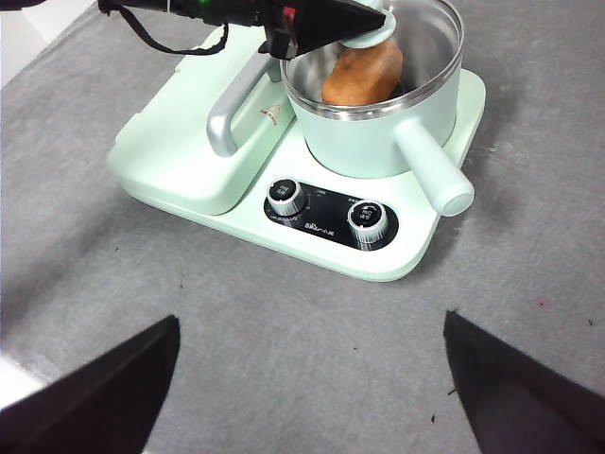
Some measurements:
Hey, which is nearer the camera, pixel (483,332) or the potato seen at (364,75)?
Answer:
pixel (483,332)
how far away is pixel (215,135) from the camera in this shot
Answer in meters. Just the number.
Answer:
0.407
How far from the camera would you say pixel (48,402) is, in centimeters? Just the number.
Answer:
7.8
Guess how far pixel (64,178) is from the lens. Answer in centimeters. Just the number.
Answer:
60.8
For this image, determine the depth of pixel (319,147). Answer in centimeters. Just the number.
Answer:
40.2
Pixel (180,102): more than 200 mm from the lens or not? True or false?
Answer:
true
